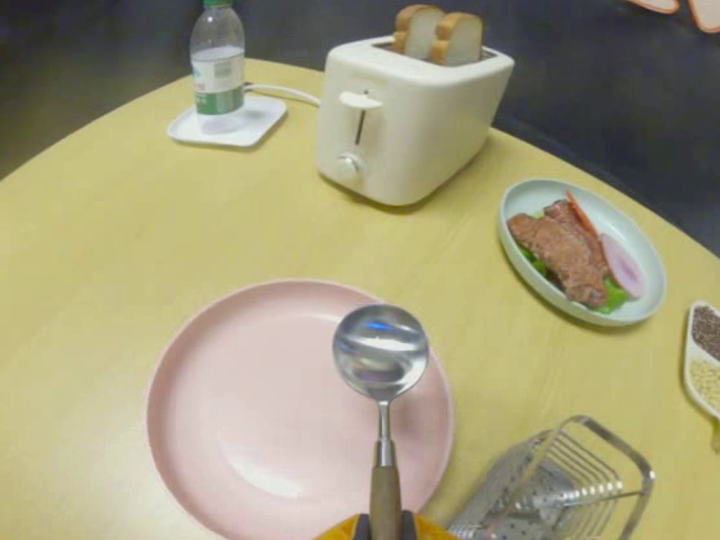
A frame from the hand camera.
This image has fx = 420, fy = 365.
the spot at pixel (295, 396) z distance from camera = 28.1 cm.
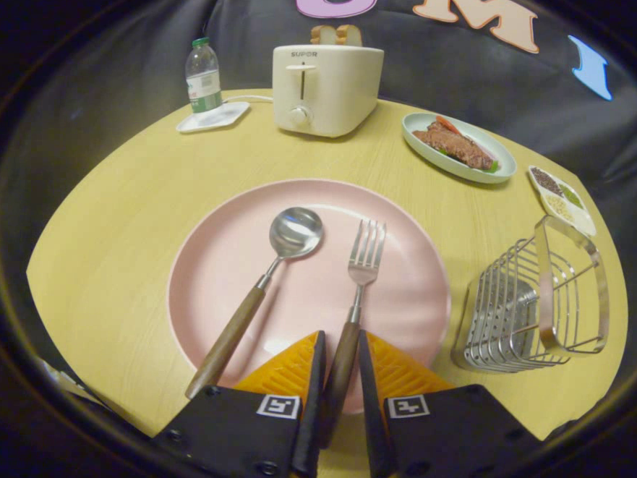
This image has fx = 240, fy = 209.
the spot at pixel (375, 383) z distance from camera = 8.1 cm.
